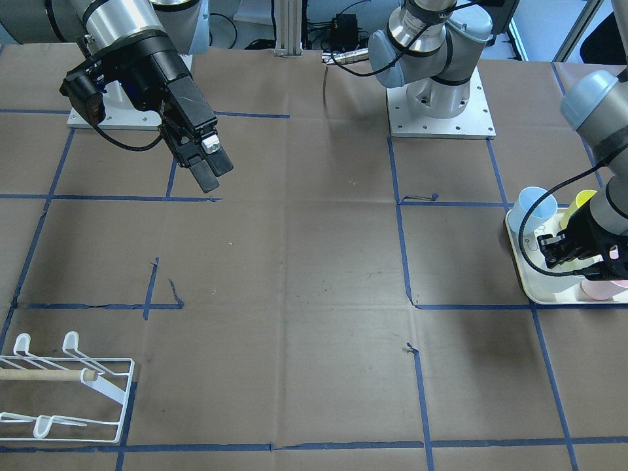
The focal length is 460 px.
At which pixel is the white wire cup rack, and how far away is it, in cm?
(70, 397), 76.2 cm
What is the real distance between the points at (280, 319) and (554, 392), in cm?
50.0
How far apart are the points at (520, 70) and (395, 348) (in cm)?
85.8
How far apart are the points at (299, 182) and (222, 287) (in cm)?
28.8
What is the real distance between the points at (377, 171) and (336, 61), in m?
0.328
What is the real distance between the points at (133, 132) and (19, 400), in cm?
59.1
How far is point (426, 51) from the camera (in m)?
0.875
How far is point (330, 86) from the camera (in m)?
1.135
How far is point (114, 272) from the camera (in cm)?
86.9
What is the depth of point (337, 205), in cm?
97.4
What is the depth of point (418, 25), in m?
0.830
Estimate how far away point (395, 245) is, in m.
0.934
